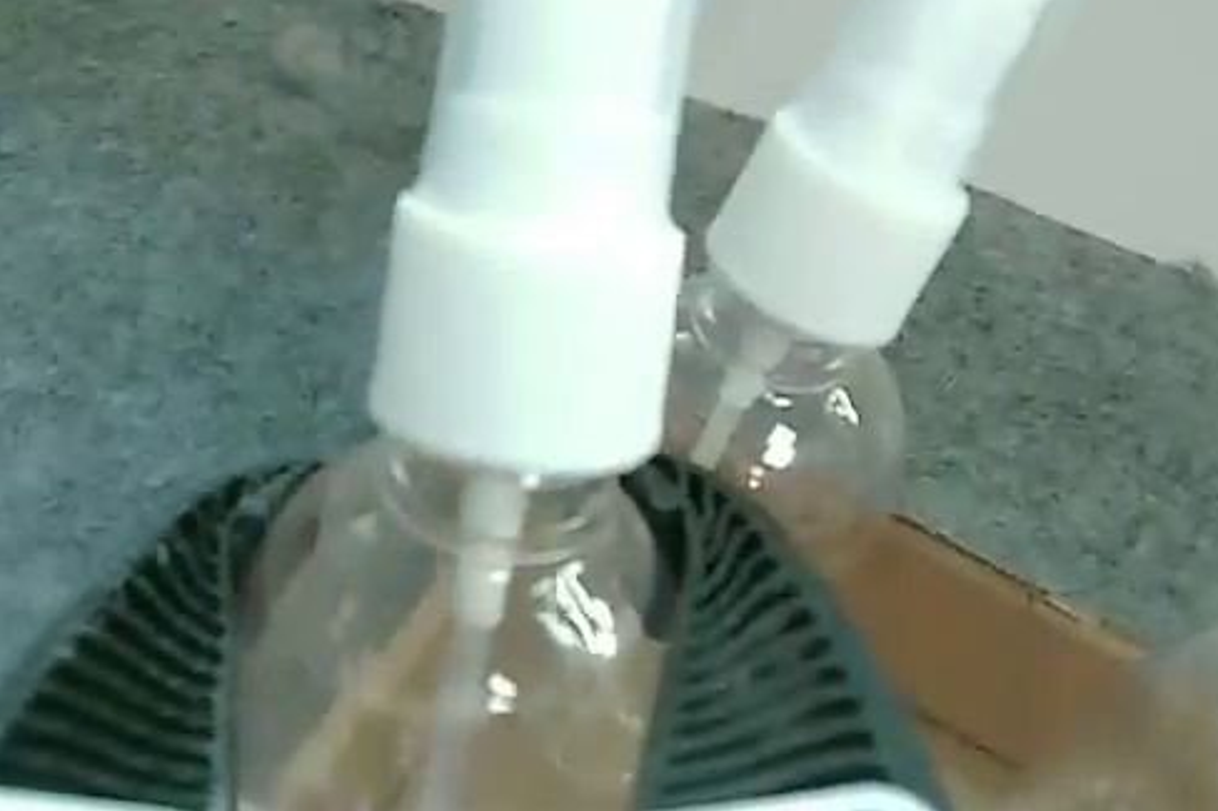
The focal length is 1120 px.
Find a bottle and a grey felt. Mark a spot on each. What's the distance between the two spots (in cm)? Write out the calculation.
Bottle: pixel (839, 218), depth ≈ 11.0 cm
Grey felt: pixel (46, 160), depth ≈ 28.1 cm
Offset across the image ≈ 14.8 cm
Depth offset = 28.1 - 11.0 = 17.1 cm
Distance = sqrt(offset across the image^2 + depth offset^2) = sqrt(14.8^2 + 17.1^2) = 22.6 cm
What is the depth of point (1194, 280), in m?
0.289
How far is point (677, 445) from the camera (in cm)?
13.6
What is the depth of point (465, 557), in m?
0.091
